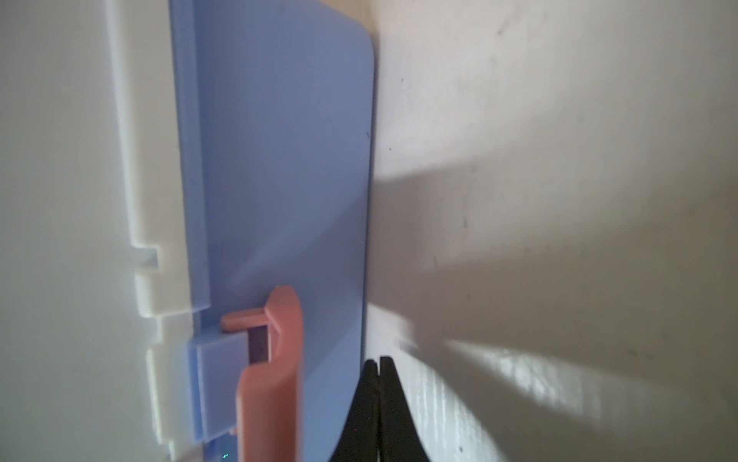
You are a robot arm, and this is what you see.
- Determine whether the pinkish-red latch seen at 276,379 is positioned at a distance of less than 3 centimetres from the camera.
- No.
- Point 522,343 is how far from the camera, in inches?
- 2.7 inches.
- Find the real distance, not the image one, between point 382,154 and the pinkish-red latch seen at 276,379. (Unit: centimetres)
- 8.5 centimetres.
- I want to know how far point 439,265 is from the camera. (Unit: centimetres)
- 9.1 centimetres.
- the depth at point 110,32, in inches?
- 2.4 inches.
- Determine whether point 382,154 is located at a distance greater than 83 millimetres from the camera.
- Yes.
